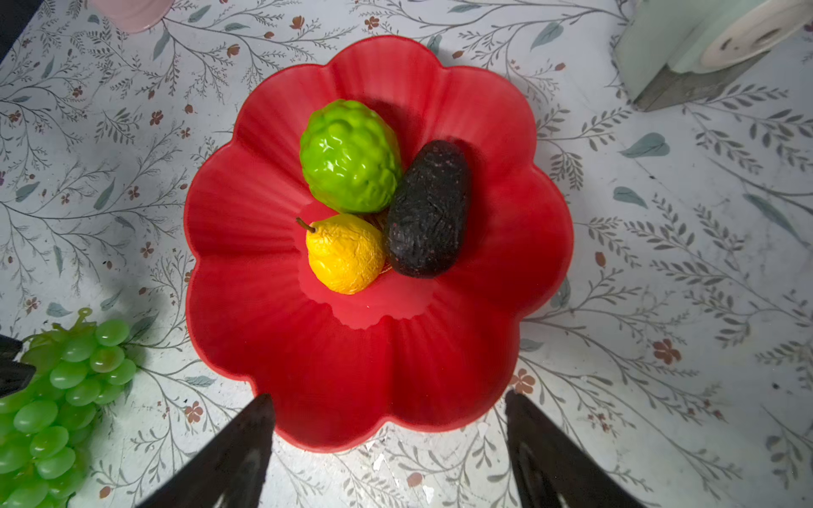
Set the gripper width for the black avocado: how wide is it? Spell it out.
five centimetres
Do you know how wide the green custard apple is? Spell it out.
six centimetres
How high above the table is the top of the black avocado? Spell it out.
six centimetres
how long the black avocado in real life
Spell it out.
nine centimetres
